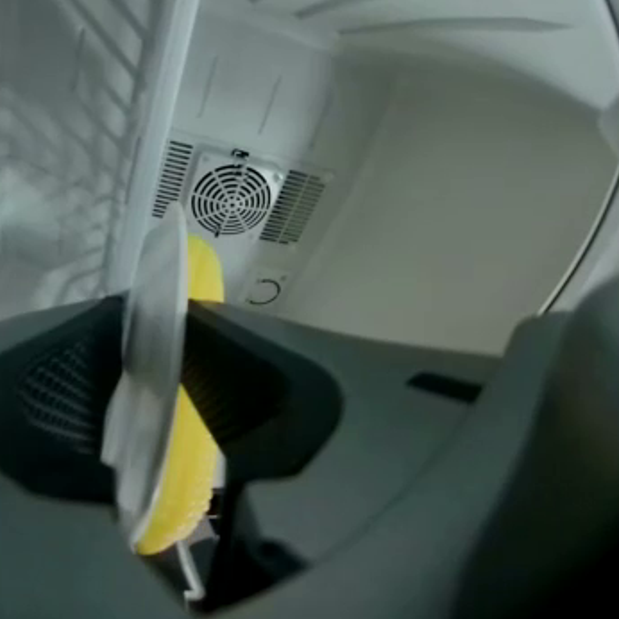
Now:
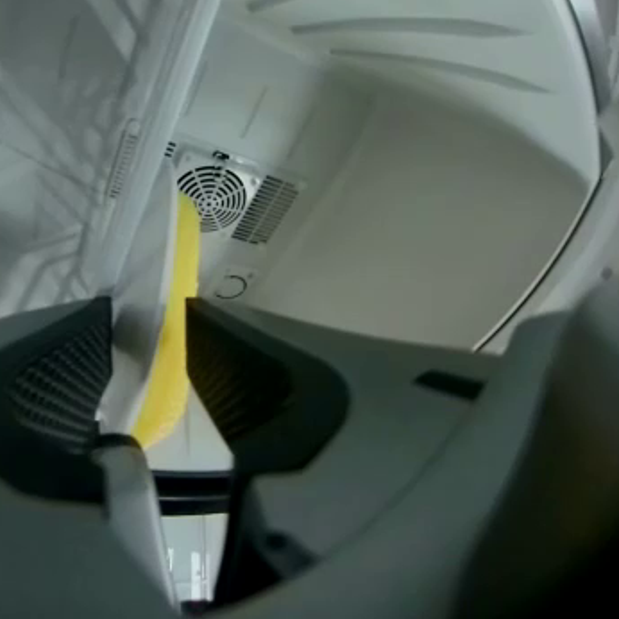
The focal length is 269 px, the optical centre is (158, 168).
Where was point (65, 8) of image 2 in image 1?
[69, 21]
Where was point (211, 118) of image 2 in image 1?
[227, 117]
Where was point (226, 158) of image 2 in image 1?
[245, 155]
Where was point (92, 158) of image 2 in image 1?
[109, 168]
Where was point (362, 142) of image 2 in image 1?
[384, 125]
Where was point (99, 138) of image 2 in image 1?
[115, 148]
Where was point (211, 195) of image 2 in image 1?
[234, 196]
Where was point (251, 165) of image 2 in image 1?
[272, 161]
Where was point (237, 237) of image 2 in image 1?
[265, 237]
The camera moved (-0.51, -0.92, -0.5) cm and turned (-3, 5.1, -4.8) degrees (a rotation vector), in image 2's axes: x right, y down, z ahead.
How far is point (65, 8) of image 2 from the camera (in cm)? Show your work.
In image 1: (69, 21)
Lens distortion: too large to triangulate
Estimated depth ~ 20.7 cm
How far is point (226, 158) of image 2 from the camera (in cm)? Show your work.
In image 1: (245, 155)
Lens distortion: small
With the camera's turn undone = (245, 155) rotated by (3, -5.1, 4.8) degrees = (221, 148)
Parallax in y = 148 - 158 = -10 px
Pixels from centre = 148 - 168 = -20 px
Depth = (focal length * move down - pixels from centre * move ahead) / parallax = (269 * (-0.92) - (-20) * (-0.5)) / (-10) = (-247.48 - 10) / (-10) = -257.48 / (-10) = 25.7 cm
